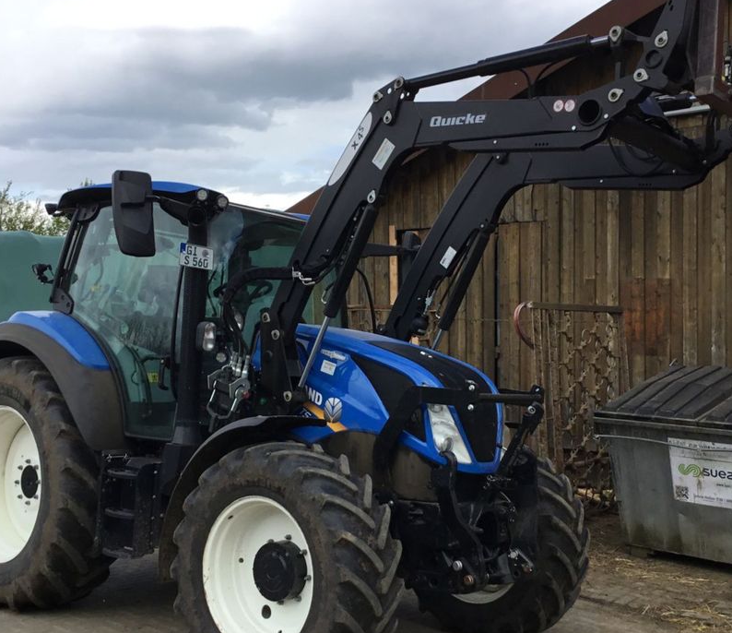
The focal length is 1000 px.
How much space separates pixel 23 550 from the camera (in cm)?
545

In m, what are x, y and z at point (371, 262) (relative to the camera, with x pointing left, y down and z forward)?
(-0.05, -0.58, 10.71)

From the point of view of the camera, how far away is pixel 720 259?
26.6 feet

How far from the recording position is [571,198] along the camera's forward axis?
9.16m

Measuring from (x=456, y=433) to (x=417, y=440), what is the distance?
0.79ft

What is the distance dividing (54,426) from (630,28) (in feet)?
19.1

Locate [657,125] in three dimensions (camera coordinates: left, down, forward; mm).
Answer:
(-1379, -899, 4713)

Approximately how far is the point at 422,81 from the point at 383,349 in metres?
1.30

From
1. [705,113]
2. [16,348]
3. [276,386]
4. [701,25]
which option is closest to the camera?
[701,25]

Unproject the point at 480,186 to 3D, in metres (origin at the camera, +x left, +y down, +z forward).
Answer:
(-0.64, -0.72, 5.53)

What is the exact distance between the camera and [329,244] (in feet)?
15.8

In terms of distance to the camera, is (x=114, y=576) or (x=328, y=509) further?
(x=114, y=576)

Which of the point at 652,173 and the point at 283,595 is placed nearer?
the point at 283,595

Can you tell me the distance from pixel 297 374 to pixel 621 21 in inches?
198

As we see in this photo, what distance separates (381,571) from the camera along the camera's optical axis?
401 centimetres

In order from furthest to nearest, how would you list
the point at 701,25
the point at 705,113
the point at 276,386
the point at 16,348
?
the point at 705,113 > the point at 16,348 > the point at 276,386 > the point at 701,25

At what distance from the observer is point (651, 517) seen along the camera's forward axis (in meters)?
7.03

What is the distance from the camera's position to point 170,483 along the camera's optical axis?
5.02m

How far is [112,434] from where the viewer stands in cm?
533

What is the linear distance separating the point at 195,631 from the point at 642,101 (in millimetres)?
2997

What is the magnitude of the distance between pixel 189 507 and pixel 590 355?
17.0 feet

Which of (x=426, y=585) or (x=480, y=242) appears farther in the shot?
(x=480, y=242)

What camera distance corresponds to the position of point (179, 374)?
5141 mm
